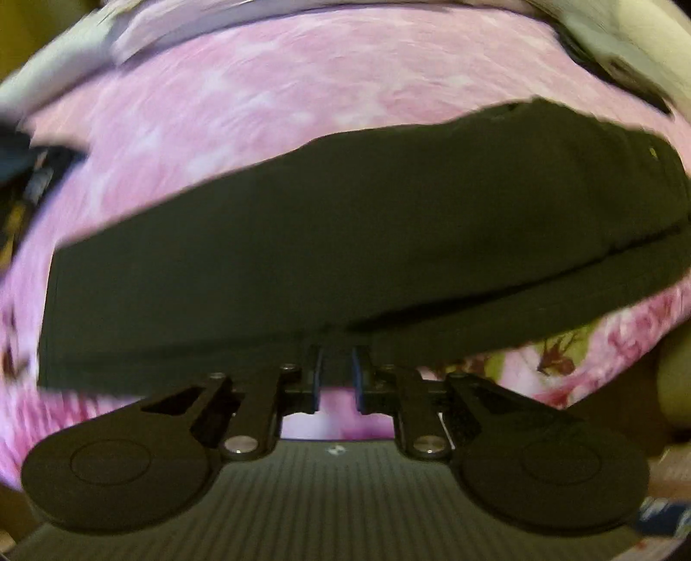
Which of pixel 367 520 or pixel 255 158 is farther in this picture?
pixel 255 158

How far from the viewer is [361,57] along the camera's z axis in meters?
0.391

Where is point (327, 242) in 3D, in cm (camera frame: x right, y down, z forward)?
(-0.7, -1.9, 20.8)

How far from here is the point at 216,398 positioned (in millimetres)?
79

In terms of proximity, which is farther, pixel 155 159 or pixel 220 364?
pixel 155 159

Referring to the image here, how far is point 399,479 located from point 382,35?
23.24 inches

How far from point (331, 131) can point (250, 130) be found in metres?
0.093

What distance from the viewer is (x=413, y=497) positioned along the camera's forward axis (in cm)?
4.5

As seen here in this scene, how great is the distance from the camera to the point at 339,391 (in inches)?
7.45

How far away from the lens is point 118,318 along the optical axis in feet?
0.699

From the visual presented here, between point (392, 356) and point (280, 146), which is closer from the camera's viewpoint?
point (392, 356)

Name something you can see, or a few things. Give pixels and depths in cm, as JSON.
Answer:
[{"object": "pink rose bedspread", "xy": [259, 86], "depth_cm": 36.7}, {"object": "darker floral cover", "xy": [562, 358], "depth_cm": 19.2}, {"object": "dark olive pants", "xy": [346, 225], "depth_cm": 21.0}]

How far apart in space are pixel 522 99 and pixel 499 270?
0.317 metres

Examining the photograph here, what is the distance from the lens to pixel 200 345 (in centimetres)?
19.4

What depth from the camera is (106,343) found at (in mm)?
203

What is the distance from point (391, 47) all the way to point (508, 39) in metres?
0.291

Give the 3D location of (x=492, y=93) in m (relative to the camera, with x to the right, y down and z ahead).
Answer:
(0.210, -0.243, 0.344)

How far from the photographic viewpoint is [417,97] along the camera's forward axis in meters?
0.337
